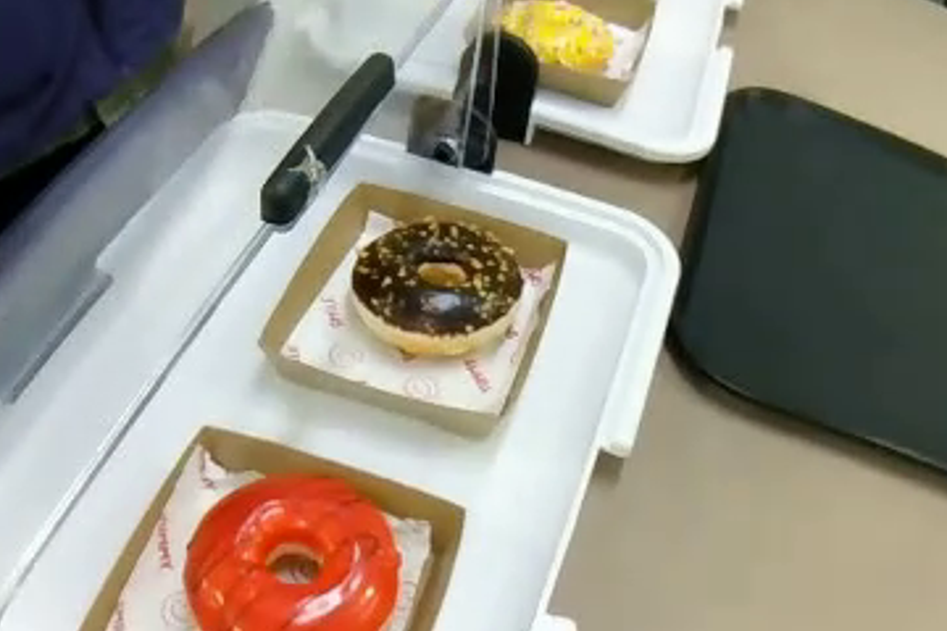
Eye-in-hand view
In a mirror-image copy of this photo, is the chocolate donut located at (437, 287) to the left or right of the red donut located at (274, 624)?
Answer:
Left.
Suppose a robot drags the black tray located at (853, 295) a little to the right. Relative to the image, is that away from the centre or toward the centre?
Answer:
Away from the centre.
